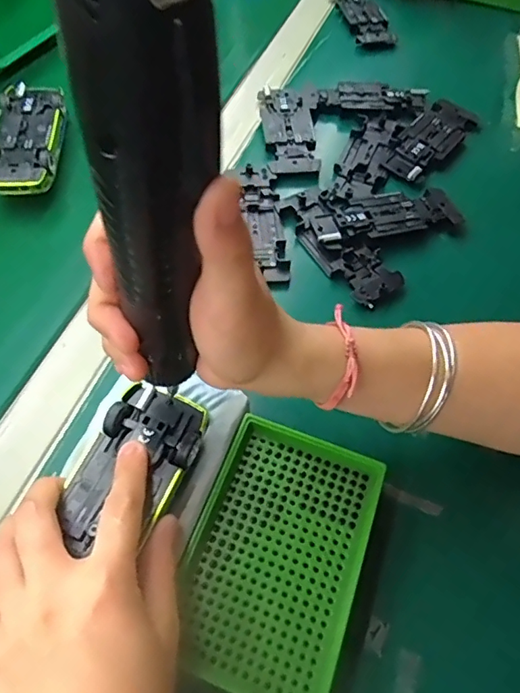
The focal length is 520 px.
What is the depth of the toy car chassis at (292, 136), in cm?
49.8
